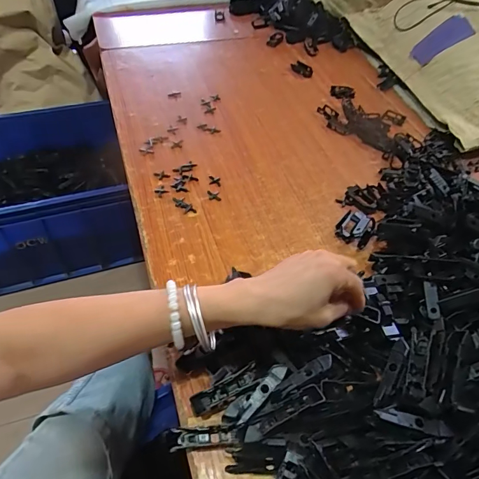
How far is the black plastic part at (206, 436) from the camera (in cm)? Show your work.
Opposite edges: (166, 440), (238, 433)
Physical span ≈ 6.4 cm
Span in the image = √((238 − 166)² + (440 − 433)²) = 72 px
Focal length ≈ 390 px
Distance from the camera = focal length × physical span ÷ span in the image = 390 × 6.4 ÷ 72 = 34.7 cm
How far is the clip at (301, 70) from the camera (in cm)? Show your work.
Opposite edges: (290, 63), (312, 75)
Physical span ≈ 4.9 cm
Span in the image = √((312 − 290)² + (75 − 63)²) = 25 px
Distance from the camera = focal length × physical span ÷ span in the image = 390 × 4.9 ÷ 25 = 76.4 cm
